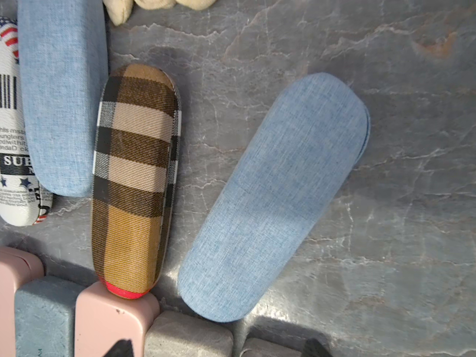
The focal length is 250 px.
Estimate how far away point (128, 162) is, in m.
0.164
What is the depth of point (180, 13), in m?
0.178
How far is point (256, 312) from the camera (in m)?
0.194
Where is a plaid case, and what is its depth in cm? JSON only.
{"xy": [139, 106], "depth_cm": 15.8}
